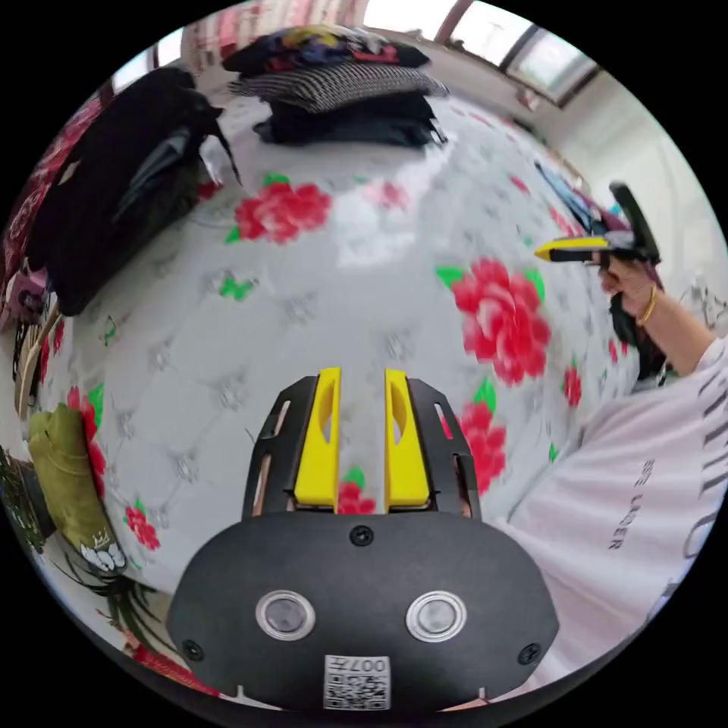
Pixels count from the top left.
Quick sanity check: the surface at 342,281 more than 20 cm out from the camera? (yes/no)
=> yes
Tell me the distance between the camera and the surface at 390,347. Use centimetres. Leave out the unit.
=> 26.2
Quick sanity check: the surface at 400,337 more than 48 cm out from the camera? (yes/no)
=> no
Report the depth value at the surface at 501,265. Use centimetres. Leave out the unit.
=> 31.8
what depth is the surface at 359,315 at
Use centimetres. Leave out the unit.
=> 26.0
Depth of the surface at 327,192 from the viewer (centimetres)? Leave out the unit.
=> 27.6
